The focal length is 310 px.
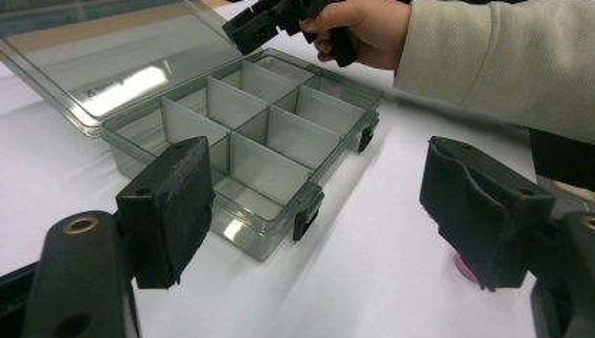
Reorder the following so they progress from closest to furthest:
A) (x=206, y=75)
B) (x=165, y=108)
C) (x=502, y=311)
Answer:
1. (x=502, y=311)
2. (x=165, y=108)
3. (x=206, y=75)

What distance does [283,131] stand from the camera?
0.814 feet

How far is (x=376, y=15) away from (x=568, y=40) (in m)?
0.174

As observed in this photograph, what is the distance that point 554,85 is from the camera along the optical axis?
0.969 feet

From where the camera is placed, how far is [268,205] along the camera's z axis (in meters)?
0.219

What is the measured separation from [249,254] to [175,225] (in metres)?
0.115

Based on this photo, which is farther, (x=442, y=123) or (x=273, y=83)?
(x=442, y=123)

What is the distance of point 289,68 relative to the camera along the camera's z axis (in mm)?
320

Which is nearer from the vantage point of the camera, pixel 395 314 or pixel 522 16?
pixel 395 314

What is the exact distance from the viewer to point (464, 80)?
322 millimetres

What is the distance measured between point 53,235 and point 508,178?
105mm

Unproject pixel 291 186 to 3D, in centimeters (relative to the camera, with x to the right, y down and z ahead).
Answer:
(-0.4, 1.2, 20.7)

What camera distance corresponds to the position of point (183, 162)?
8.5 cm

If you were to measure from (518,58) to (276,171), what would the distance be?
0.267 metres

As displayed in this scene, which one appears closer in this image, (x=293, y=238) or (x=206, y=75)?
(x=293, y=238)

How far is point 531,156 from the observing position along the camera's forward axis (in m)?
0.334

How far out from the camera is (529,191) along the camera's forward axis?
0.071m

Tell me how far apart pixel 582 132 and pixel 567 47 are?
0.094 metres

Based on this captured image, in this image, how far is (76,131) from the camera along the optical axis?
0.804 feet

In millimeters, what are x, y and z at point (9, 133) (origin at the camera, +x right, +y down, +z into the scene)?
(-216, -26, 230)

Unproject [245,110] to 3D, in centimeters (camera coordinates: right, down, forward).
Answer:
(-4.3, -4.8, 25.6)

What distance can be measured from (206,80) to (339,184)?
139 mm

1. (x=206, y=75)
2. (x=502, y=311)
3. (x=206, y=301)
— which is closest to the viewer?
(x=206, y=301)
